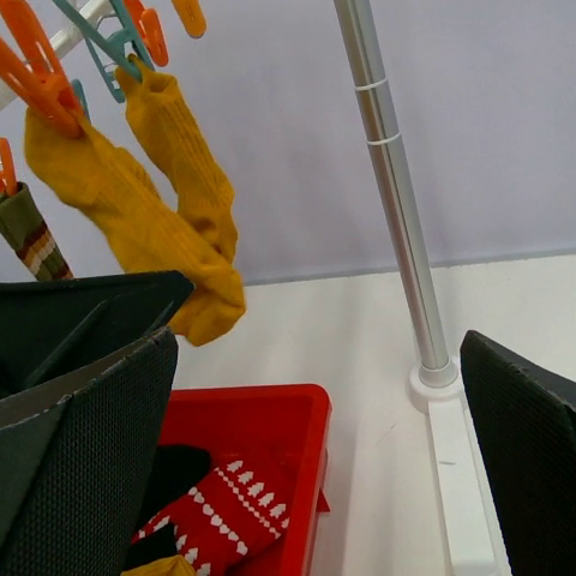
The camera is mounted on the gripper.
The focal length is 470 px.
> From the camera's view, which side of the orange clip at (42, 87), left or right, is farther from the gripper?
left
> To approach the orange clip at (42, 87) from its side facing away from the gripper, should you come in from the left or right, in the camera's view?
left
